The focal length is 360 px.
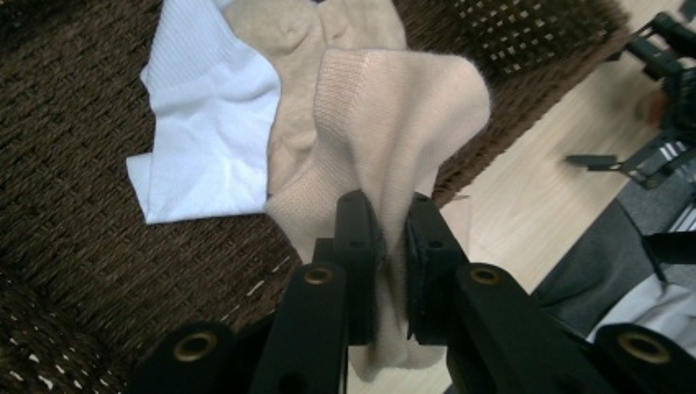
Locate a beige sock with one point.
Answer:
(394, 123)

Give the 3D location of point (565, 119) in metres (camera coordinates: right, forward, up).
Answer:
(0.212, 0.345, 0.076)

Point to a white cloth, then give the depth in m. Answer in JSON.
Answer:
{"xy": [209, 123], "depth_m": 0.253}

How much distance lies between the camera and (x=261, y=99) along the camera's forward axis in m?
0.26

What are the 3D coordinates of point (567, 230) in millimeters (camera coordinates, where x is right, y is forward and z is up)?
(216, 350, -33)

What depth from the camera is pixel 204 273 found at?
0.864 feet

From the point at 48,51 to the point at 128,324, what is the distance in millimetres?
193

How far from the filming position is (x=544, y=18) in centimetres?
24.2

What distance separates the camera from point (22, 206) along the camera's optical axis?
234 mm

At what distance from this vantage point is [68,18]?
237 mm

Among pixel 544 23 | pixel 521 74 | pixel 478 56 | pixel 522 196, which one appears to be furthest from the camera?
pixel 522 196

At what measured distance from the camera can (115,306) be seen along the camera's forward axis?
249mm

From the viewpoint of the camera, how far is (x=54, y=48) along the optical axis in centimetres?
23.6

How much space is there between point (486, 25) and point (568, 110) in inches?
5.19

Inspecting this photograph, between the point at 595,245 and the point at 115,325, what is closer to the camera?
the point at 115,325

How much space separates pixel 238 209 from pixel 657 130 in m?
0.43

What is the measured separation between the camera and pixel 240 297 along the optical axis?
0.27 metres

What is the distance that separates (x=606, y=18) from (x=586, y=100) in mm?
159

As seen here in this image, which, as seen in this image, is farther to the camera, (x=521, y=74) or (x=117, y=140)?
(x=521, y=74)
